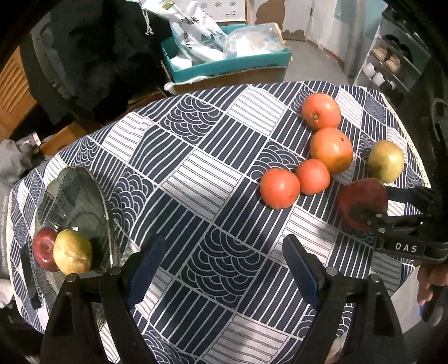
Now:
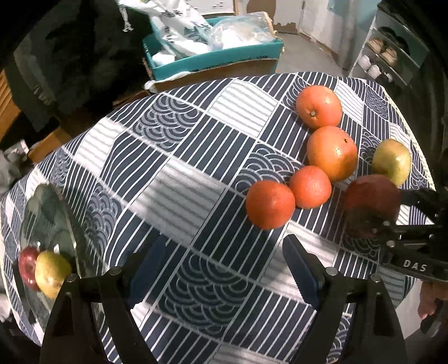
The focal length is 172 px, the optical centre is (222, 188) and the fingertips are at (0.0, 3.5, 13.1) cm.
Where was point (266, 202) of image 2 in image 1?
[276, 188]
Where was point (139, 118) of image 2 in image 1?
[166, 114]
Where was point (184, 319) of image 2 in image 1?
[203, 288]
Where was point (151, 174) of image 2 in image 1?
[179, 161]
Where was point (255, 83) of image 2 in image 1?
[267, 89]
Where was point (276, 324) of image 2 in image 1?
[284, 296]
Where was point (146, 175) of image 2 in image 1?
[174, 161]
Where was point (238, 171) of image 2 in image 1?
[252, 162]
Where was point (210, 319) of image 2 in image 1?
[226, 289]
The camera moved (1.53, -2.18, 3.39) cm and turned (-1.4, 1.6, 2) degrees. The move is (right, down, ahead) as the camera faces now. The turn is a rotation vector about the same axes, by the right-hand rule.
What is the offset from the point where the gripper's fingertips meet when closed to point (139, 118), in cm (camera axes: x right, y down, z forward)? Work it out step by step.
In image 1: (166, 114)
Lens distortion: too large to triangulate
Depth by eye ~ 19.4 cm
Right of the camera ~ -11.0 cm
Down from the camera ~ -9.4 cm
Offset = (right, down, depth) - fingertips = (-11.0, -9.4, 19.4) - (0.0, 3.5, 13.1) = (-11.0, -12.9, 6.3) cm
Between the fingers? no
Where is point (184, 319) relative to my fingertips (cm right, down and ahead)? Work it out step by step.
In image 1: (203, 288)
Lens distortion: too large to triangulate
Depth by eye ~ 12.5 cm
Right of the camera ~ -3.6 cm
Down from the camera ~ 12.3 cm
Offset = (right, down, depth) - fingertips = (-3.6, 12.3, 12.5) - (0.0, 3.5, 13.1) = (-3.6, 8.8, -0.6) cm
Between the fingers? no
